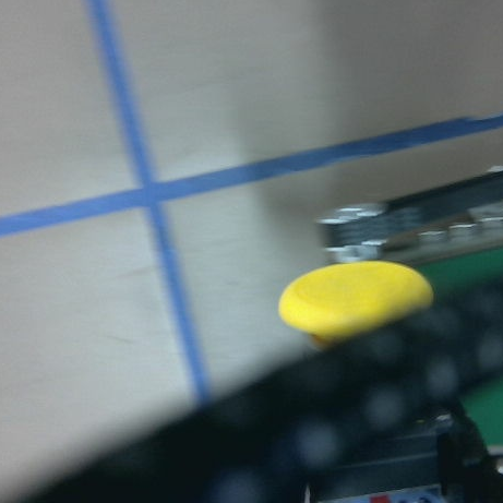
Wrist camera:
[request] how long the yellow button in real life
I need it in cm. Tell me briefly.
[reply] 4.7 cm or so.
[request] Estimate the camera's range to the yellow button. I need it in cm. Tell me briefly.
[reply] That's 16.0 cm.
